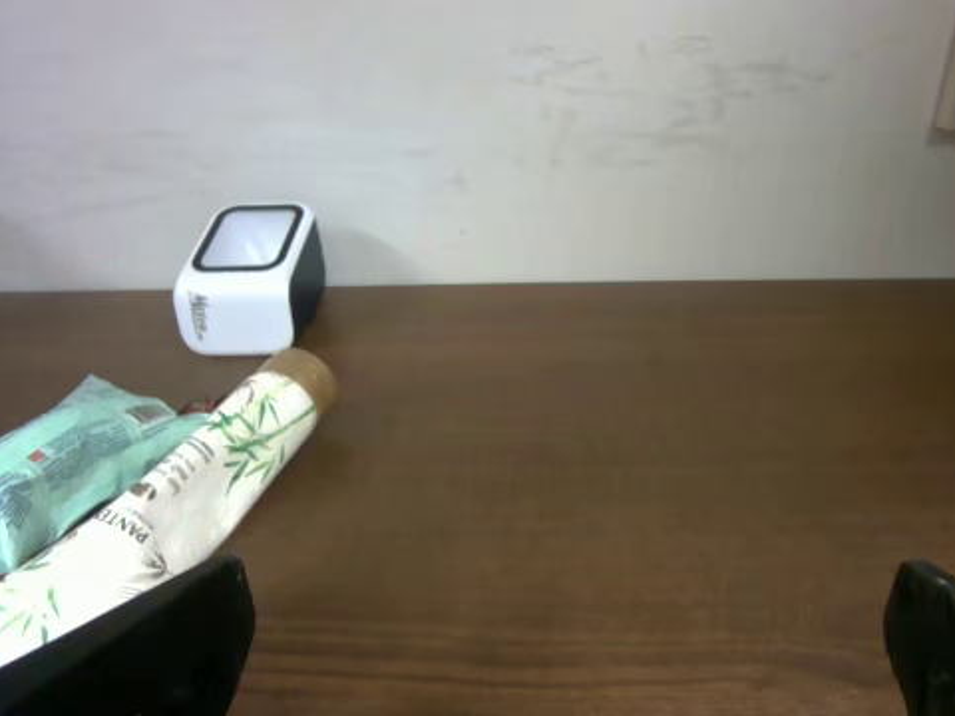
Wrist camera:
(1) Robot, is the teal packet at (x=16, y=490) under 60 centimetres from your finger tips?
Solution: Yes
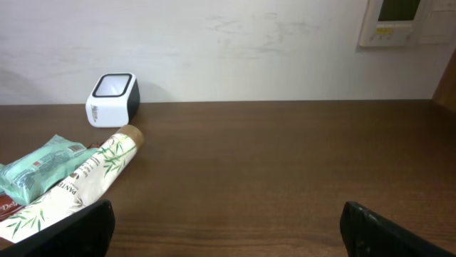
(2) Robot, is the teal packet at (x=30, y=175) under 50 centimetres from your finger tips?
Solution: Yes
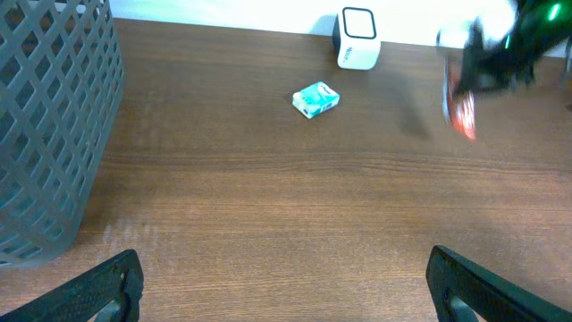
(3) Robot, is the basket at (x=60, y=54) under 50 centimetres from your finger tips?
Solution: Yes
